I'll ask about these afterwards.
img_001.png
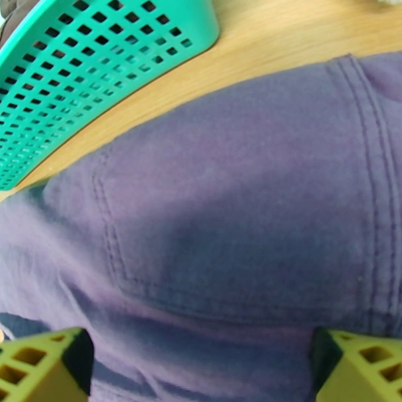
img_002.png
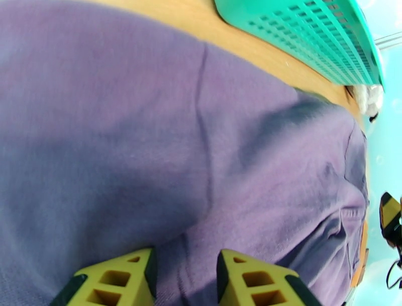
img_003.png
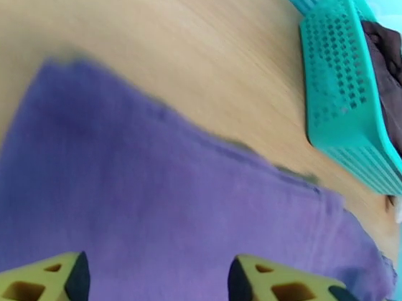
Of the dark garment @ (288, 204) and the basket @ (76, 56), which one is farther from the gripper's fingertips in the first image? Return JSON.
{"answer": "basket"}
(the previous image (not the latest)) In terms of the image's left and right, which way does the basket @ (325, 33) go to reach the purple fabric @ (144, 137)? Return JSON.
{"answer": "left"}
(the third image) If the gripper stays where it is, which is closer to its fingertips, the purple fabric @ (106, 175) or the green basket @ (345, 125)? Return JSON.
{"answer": "purple fabric"}
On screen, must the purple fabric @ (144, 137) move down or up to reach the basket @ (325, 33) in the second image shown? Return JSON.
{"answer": "up"}
